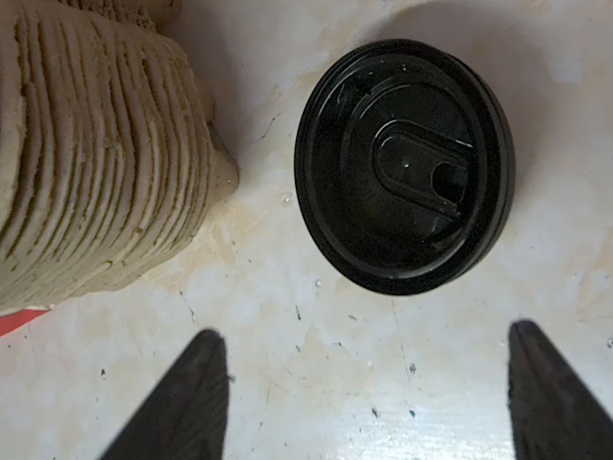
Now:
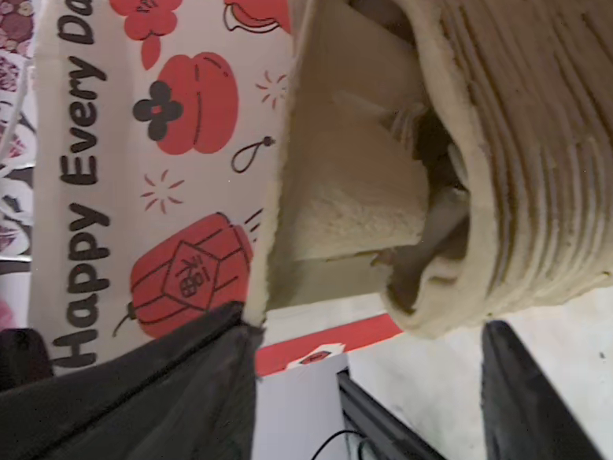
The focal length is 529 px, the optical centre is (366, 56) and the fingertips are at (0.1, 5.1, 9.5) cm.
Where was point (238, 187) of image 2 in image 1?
out of view
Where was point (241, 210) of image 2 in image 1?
out of view
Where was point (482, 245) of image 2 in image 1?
out of view
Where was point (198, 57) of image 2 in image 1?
out of view
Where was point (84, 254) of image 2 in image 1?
out of view
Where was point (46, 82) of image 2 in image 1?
out of view
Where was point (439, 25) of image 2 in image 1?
[13, 29]
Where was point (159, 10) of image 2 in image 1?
out of view
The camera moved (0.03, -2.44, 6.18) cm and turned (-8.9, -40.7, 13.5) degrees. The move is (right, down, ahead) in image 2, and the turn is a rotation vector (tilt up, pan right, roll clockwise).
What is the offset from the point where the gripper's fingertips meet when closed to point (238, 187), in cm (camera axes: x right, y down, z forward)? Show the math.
Same point in image 1: out of view, so can't triangulate
Depth by eye: about 28.4 cm
Right of the camera: about -6.9 cm
Down from the camera: about 6.6 cm
From the fingertips = (right, down, depth) - fingertips = (-6.9, 6.6, 28.4) - (0.1, 5.1, 9.5) = (-7.0, 1.5, 18.9) cm
If I closed now, would that point be between the fingertips? no
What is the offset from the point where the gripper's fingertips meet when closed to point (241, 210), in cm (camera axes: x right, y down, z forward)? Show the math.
Same point in image 1: out of view, so can't triangulate
Depth by eye: about 28.0 cm
Right of the camera: about -6.6 cm
Down from the camera: about 7.6 cm
From the fingertips = (right, down, depth) - fingertips = (-6.6, 7.6, 28.0) - (0.1, 5.1, 9.5) = (-6.7, 2.5, 18.5) cm
If I closed now, would that point be between the fingertips? no
